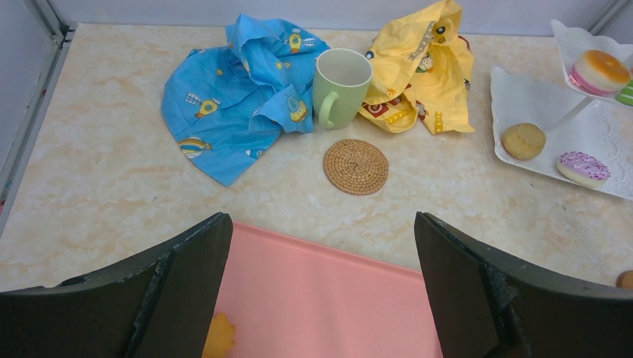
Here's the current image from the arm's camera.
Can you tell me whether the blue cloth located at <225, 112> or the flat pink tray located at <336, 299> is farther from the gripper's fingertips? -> The blue cloth
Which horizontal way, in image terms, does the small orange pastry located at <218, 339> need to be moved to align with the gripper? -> Right
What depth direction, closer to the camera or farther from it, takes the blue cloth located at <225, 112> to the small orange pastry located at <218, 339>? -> Closer
